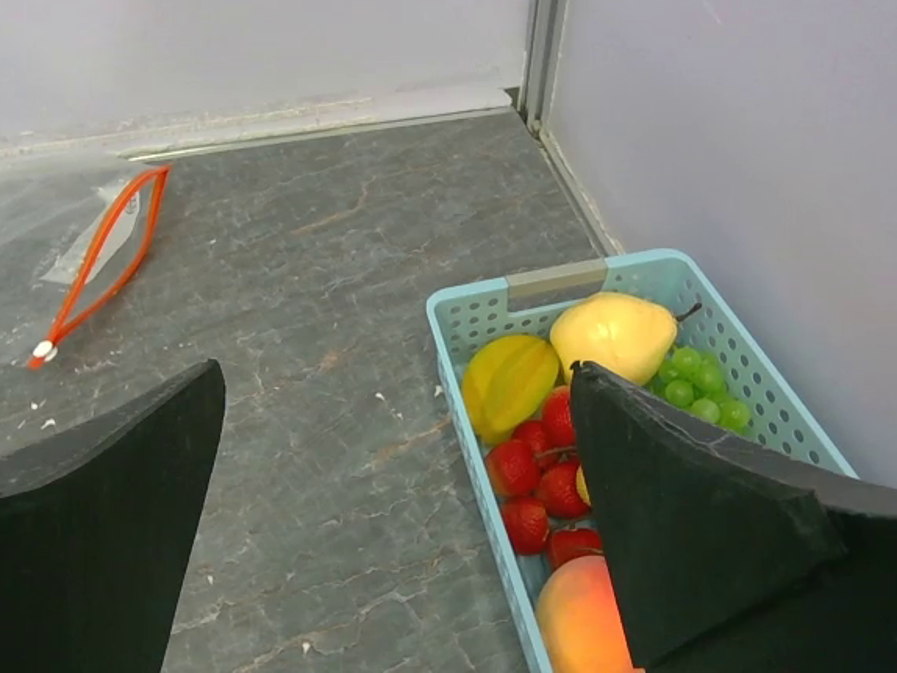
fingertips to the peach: 9.0 inches
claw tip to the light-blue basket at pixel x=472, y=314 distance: 12.5 inches
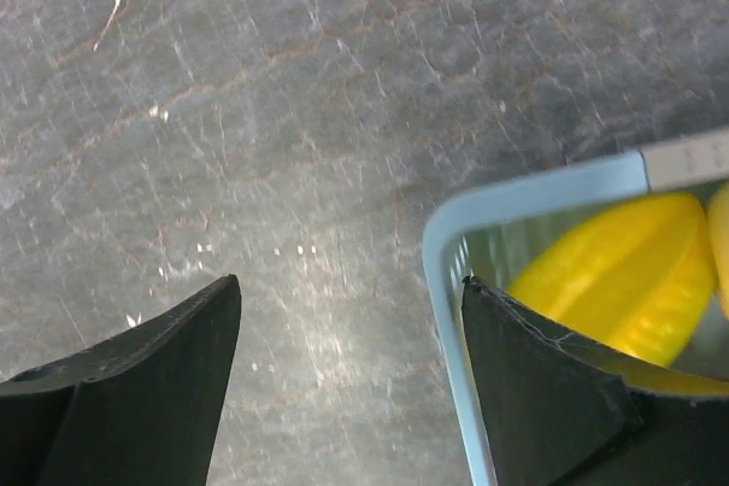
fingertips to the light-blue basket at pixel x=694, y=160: 4.0 inches
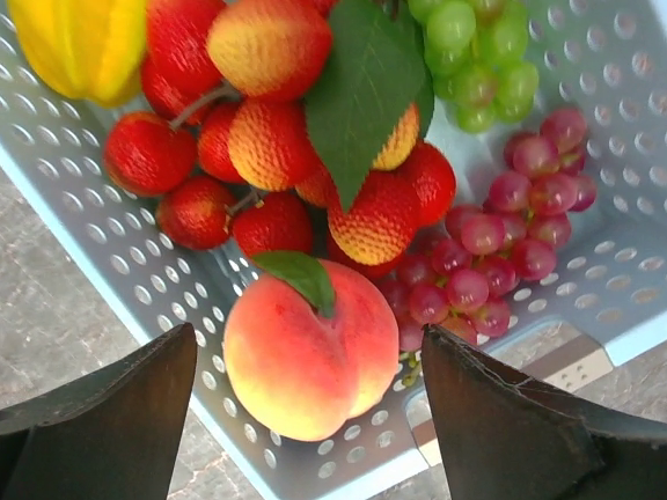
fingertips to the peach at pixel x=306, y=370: 1.0 inches
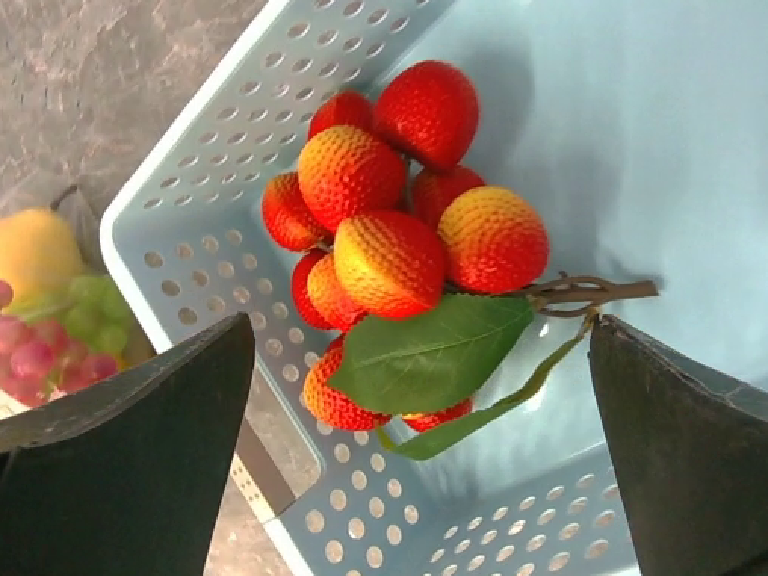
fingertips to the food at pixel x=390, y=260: 1.4 inches
